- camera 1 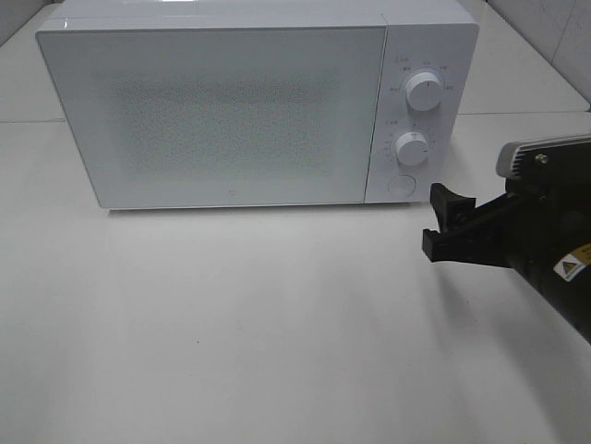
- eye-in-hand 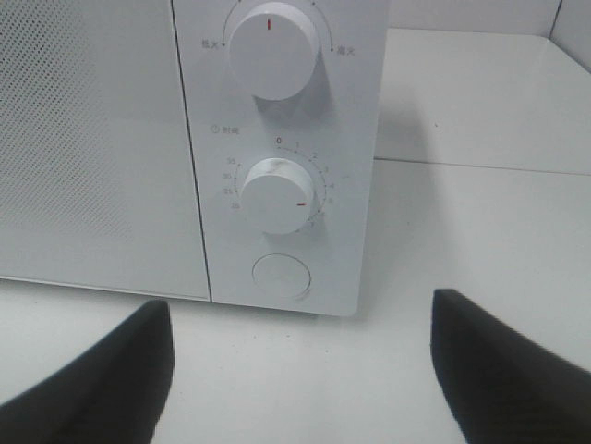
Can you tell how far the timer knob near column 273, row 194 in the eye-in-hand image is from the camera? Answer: 224 mm
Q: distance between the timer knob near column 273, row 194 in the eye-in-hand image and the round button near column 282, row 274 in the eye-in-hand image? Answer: 68 mm
